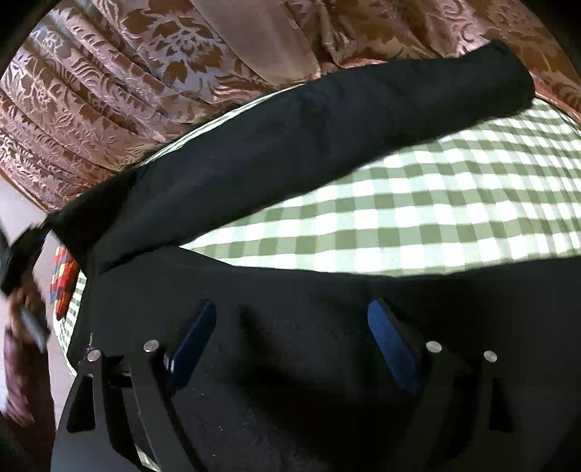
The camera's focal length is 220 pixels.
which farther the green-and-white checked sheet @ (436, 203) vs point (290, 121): point (290, 121)
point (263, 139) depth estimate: 17 cm
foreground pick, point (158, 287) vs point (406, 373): point (406, 373)
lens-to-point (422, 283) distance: 11 cm
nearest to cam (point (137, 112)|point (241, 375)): point (241, 375)
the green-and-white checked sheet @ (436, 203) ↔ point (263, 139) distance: 15 cm
